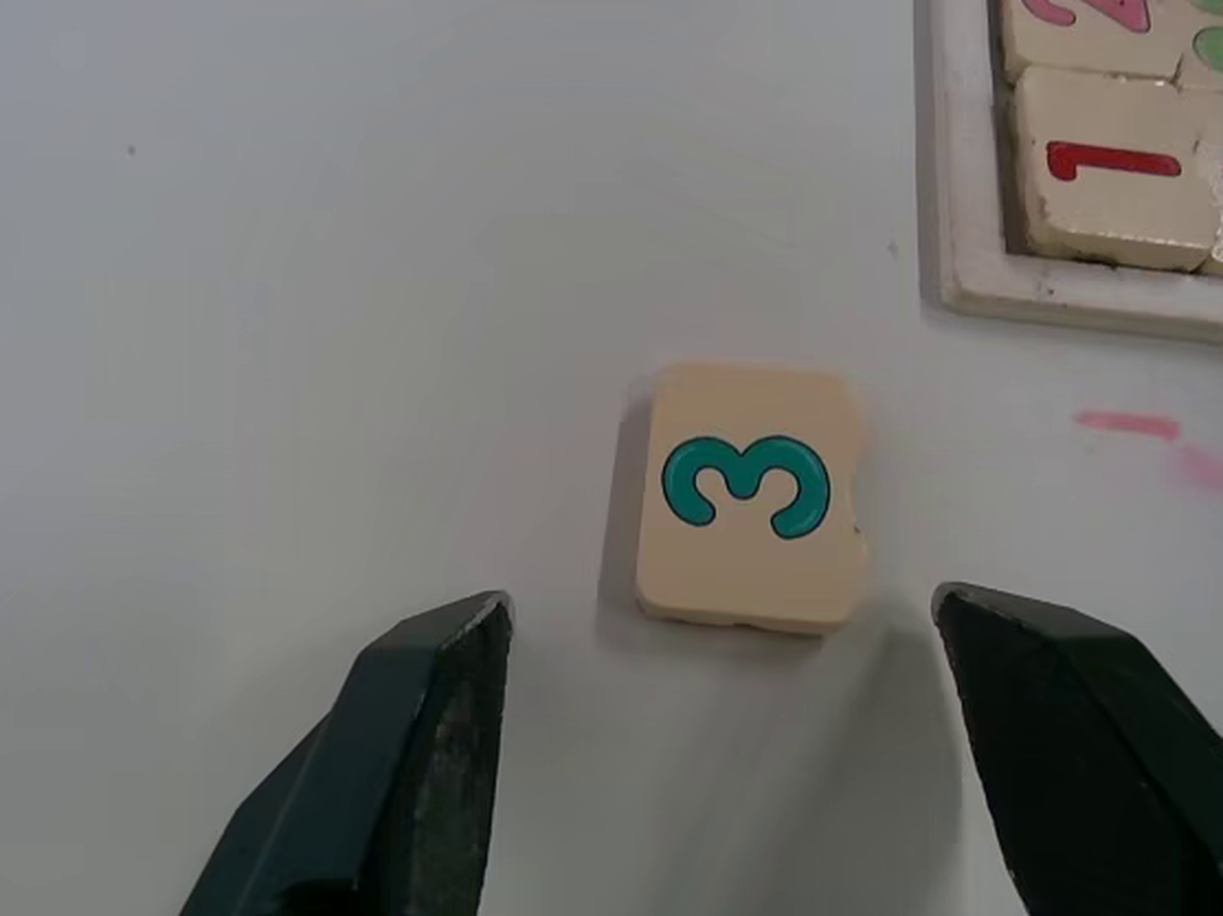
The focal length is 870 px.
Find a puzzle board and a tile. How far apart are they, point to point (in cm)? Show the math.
Puzzle board: at (1145, 152), depth ~ 13.3 cm
Tile: at (749, 537), depth ~ 10.6 cm
Difference in the image plane ~ 8.8 cm
Depth difference = 13.3 - 10.6 = 2.7 cm
Total distance = sqrt(difference in the image plane**2 + depth difference**2) = sqrt(8.8**2 + 2.7**2) = 9.2 cm
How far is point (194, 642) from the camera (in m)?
0.100
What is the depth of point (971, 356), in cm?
12.1
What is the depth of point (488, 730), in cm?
8.7
